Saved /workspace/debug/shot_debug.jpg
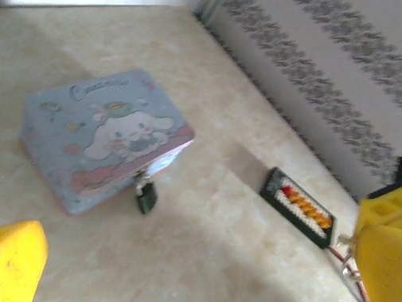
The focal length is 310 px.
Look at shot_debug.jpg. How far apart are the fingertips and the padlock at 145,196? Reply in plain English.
Measured from the fingertips, the padlock at 145,196 is 302 mm away.

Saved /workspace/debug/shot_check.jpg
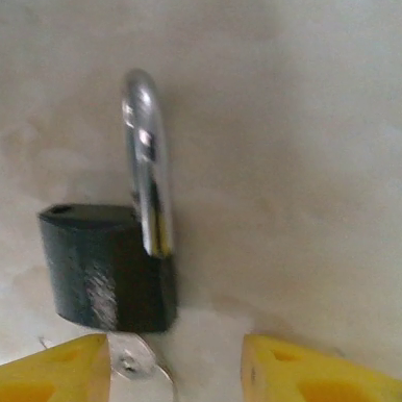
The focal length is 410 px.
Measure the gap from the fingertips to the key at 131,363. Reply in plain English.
The gap between the jaw tips and the key at 131,363 is about 30 mm.

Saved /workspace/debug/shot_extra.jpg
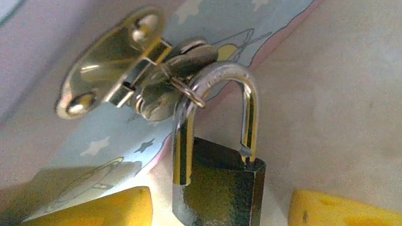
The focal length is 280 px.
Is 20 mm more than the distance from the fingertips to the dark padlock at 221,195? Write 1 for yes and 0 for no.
1

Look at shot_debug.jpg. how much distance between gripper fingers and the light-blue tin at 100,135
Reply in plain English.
The gap between the jaw tips and the light-blue tin at 100,135 is about 275 mm.

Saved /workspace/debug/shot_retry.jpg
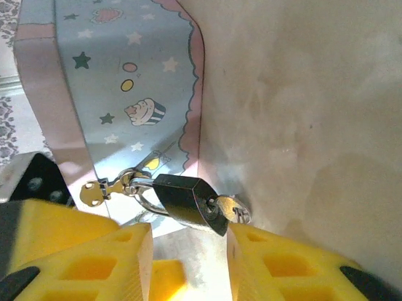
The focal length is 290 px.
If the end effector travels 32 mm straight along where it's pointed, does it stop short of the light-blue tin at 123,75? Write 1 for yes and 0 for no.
1

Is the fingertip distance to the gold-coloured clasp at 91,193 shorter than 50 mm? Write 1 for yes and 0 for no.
0

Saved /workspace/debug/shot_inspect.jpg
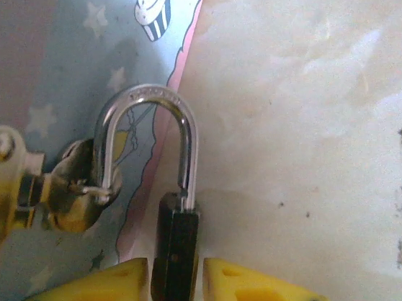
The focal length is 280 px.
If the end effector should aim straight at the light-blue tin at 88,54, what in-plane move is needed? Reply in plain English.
To point right at the light-blue tin at 88,54, I need to shift 19 mm left and 68 mm up.

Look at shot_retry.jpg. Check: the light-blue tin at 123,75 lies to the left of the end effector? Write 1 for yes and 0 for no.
1

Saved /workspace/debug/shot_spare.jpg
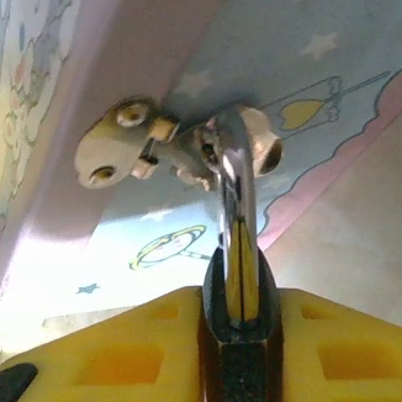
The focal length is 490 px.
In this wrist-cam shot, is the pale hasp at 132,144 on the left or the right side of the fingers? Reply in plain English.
Compared with the jaws, the pale hasp at 132,144 is off to the left.

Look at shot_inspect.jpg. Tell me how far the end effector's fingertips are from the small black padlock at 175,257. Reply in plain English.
The gap from the gripper tips to the small black padlock at 175,257 is around 19 mm.

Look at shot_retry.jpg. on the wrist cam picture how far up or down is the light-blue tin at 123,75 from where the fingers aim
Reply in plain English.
In the end effector frame, the vertical misalignment between the approach axis and the light-blue tin at 123,75 is 41 mm up.

